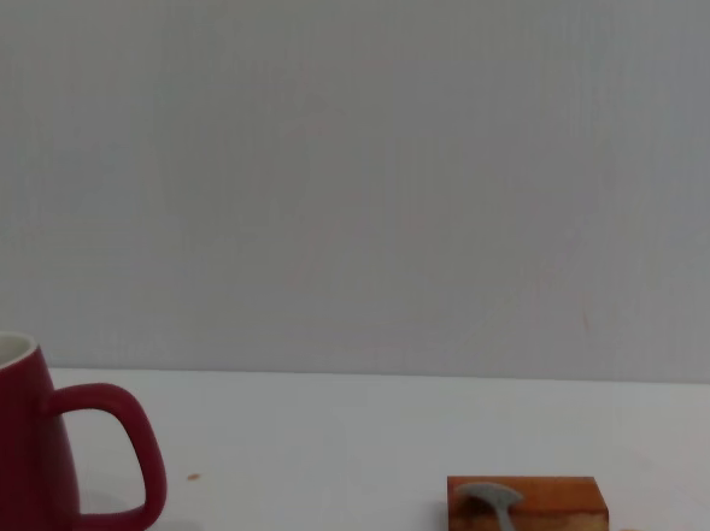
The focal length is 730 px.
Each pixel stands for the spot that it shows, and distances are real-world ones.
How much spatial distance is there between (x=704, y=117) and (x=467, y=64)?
0.137 meters

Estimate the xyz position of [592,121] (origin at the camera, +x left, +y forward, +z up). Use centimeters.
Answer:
(-13.8, 42.4, 8.4)

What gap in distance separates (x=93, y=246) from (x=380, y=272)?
20.4cm

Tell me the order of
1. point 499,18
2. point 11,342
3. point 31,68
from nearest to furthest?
point 11,342
point 499,18
point 31,68

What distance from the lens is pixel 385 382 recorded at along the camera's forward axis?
48.3cm

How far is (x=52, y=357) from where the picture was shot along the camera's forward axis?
0.551m

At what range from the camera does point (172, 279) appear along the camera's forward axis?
509mm

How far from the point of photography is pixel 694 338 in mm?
448

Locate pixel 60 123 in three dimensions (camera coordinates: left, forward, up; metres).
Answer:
(0.196, 0.498, 0.095)

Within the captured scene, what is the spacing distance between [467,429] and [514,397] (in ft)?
0.184

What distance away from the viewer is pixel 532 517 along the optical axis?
0.927 feet

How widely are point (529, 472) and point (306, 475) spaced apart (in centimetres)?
10.8

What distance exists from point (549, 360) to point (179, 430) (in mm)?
233

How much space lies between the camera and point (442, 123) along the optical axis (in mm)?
440

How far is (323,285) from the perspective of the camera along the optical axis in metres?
0.485

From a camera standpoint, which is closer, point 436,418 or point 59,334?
point 436,418

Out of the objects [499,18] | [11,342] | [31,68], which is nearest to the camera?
[11,342]

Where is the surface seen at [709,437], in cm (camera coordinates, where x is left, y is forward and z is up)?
(-18.5, 38.0, -9.0)

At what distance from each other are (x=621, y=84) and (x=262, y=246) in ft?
0.794

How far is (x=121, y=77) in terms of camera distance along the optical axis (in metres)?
0.478

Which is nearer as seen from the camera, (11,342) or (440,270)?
(11,342)

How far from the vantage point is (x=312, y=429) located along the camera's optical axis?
0.413 meters
